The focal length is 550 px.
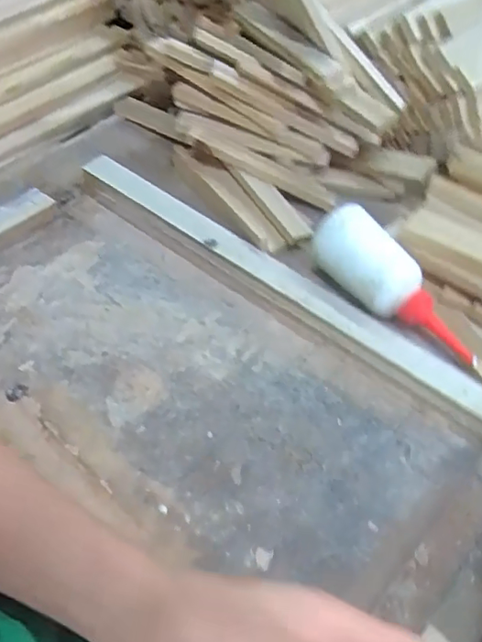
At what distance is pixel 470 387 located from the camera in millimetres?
439

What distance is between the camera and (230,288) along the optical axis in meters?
0.516

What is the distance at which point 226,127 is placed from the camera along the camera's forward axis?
24.13 inches

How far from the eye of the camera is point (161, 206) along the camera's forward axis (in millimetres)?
571

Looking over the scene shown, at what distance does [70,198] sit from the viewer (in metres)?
0.596

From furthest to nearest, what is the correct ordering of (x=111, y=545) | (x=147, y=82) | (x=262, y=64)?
(x=147, y=82) → (x=262, y=64) → (x=111, y=545)

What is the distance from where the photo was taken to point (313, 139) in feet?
1.907

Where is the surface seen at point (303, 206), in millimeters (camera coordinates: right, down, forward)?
(67, -113, 590)

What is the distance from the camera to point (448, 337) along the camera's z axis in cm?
45.7

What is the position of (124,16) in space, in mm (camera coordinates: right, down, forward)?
(-152, -400, 835)

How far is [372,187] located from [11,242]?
36.5 cm

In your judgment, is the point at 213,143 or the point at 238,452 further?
the point at 213,143

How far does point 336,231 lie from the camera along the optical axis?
1.559ft

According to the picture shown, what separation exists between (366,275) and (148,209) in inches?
9.05

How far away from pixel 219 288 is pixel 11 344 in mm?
183

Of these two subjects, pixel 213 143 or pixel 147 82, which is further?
pixel 147 82

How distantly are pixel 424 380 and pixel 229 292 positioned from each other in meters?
0.191

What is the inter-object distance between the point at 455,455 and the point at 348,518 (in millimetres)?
101

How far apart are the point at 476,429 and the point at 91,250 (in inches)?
14.97

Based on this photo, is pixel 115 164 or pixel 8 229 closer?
pixel 8 229

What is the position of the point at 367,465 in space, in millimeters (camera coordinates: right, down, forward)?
(98, 112, 404)

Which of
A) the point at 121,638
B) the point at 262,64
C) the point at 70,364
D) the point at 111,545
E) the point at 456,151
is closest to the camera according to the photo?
the point at 121,638

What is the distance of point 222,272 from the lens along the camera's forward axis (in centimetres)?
52.7
